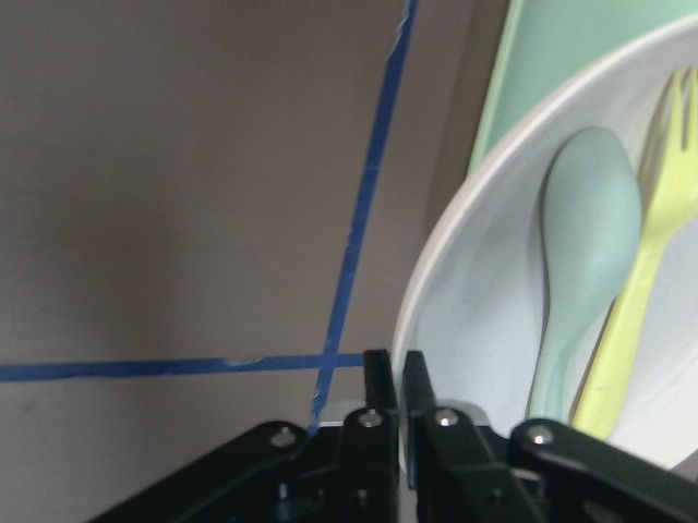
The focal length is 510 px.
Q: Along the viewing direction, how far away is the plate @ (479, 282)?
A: around 16.4 centimetres
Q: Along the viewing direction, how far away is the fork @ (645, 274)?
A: around 18.2 centimetres
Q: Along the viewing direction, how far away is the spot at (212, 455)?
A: around 10.1 centimetres
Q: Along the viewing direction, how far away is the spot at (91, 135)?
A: around 22.6 centimetres
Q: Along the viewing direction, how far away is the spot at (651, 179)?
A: around 16.4 centimetres
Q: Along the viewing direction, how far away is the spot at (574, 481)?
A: around 9.5 centimetres
